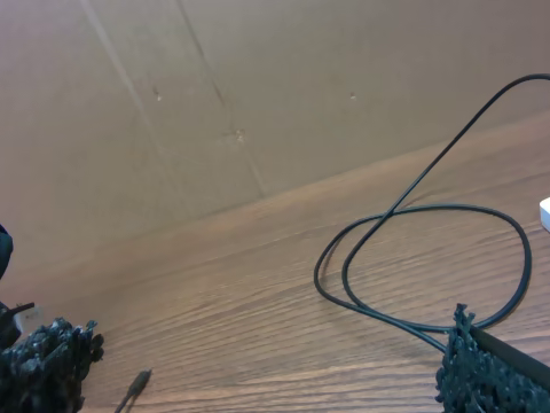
Operator: Is the spot at column 69, row 141 nearer than 30 cm to the camera or not? Write 1 for yes and 0 for no.
Robot: 0
Operator: What's the z-distance of the spot at column 297, row 386 from the camera in centimetres? Leave out the unit.
Robot: 30.2
Operator: From the spot at column 68, row 260, how far is the spot at column 366, row 394 in centimetres? Leave out the unit.
Robot: 71.2
